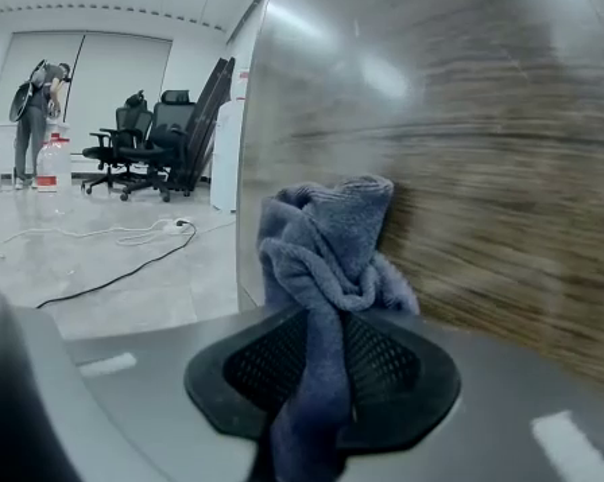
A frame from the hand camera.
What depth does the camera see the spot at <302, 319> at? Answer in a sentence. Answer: The depth of the spot at <302, 319> is 9.9 centimetres.
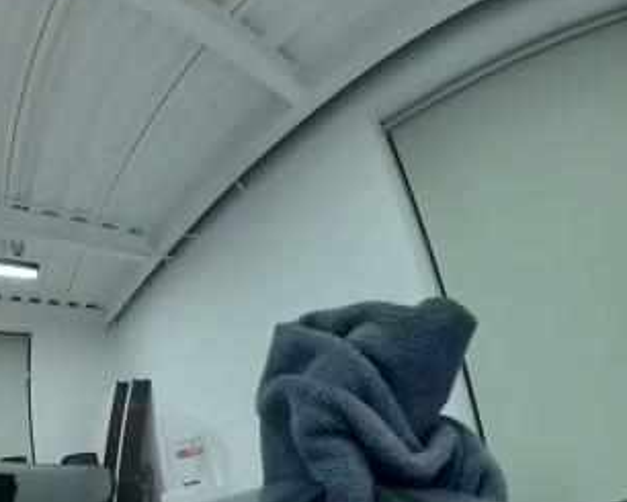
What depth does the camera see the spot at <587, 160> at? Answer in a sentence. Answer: The depth of the spot at <587, 160> is 90.8 centimetres.
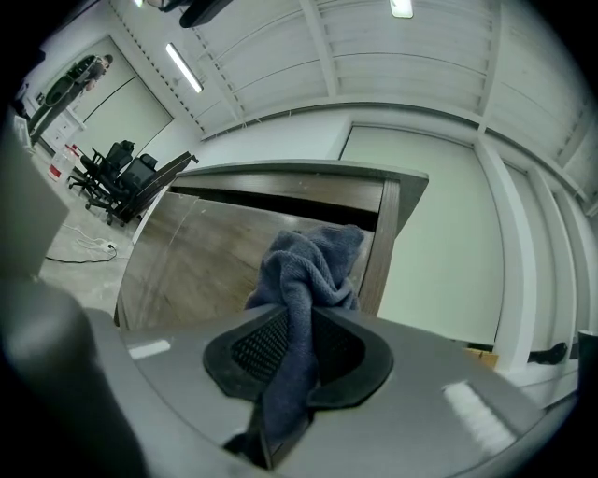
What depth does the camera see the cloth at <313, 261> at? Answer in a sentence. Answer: The depth of the cloth at <313, 261> is 10.0 centimetres.
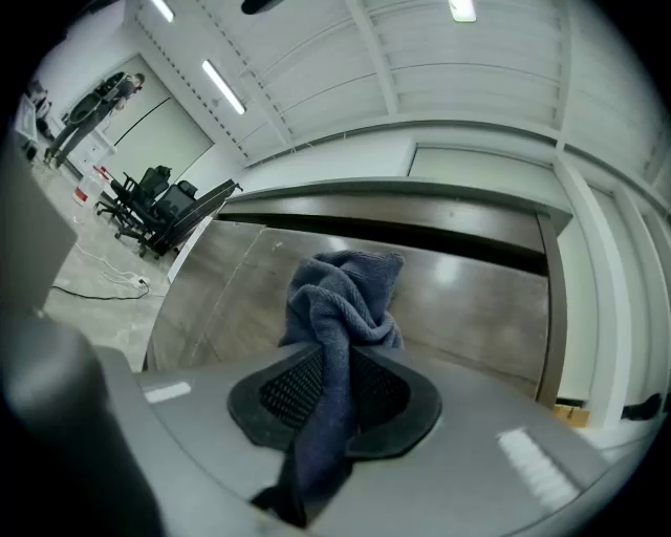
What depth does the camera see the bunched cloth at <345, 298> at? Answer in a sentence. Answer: The depth of the bunched cloth at <345, 298> is 9.8 centimetres.
